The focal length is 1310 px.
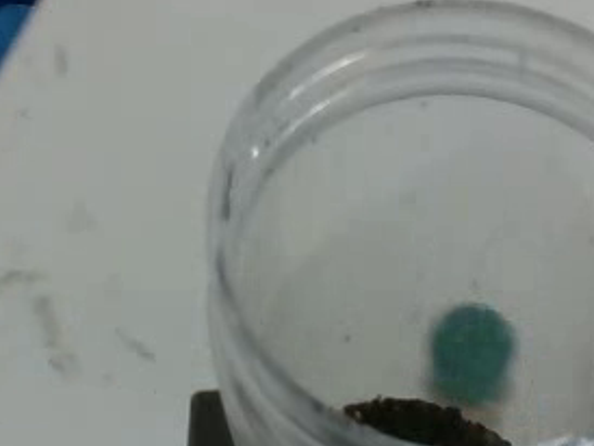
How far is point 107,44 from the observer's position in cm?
76.3

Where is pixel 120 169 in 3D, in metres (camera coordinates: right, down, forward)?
(-0.094, -0.028, 0.695)

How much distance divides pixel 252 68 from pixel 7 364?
234mm

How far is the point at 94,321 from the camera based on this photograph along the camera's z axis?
0.627 meters

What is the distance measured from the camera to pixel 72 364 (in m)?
0.611

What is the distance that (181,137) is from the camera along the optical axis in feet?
2.331

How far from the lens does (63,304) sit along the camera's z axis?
0.635 m

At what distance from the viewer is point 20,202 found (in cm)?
68.1

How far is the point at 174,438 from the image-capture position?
0.583 metres

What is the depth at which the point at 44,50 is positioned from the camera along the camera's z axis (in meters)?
0.760

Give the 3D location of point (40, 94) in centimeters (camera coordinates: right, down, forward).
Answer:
(-14.4, -7.3, 73.5)

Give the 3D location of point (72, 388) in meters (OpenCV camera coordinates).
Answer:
(-0.104, 0.077, 0.602)

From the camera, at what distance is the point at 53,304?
635 mm
